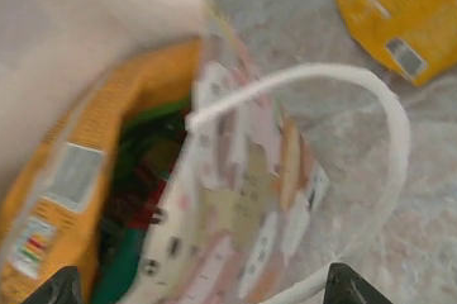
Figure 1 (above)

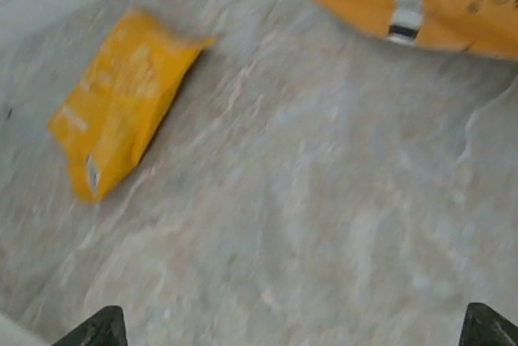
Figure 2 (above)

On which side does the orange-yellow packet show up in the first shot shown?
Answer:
right
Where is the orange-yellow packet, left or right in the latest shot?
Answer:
left
